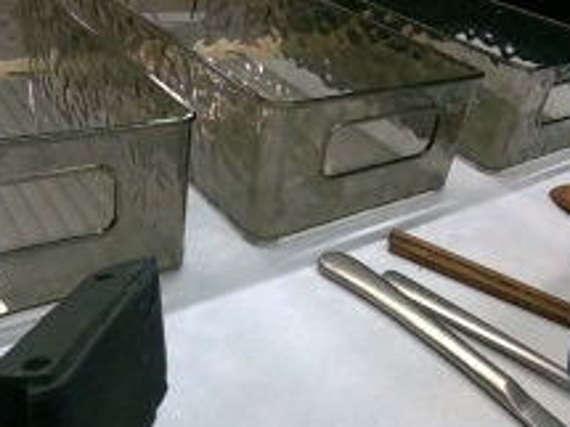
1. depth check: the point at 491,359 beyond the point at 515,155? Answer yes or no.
No.
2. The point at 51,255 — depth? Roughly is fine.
About 0.23m from the camera.
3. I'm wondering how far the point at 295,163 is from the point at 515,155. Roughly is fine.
It's about 0.20m.
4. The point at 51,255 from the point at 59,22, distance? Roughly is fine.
The distance is about 0.18m.
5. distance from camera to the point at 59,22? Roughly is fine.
I'd estimate 0.35m.
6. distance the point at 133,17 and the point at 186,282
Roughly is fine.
Roughly 0.17m in a straight line.
